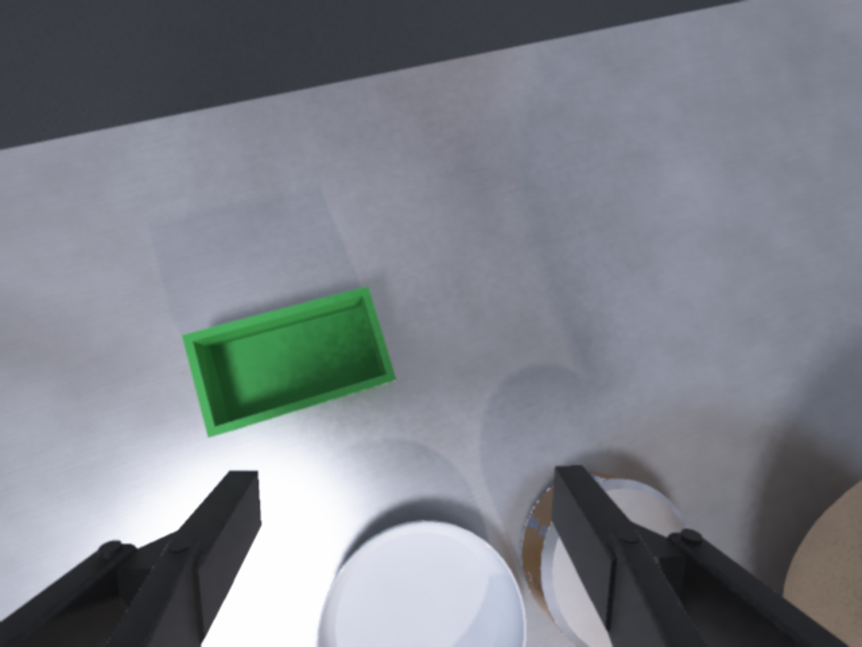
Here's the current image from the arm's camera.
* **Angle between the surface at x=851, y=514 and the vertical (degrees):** 26
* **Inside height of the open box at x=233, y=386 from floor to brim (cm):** 2.9
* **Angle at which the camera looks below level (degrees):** 77
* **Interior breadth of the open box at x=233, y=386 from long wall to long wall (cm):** 4.0
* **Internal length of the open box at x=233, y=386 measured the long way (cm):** 8.0
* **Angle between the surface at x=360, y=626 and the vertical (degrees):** 90
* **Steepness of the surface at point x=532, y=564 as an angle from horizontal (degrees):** 90
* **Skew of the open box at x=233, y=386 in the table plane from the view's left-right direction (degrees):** 17
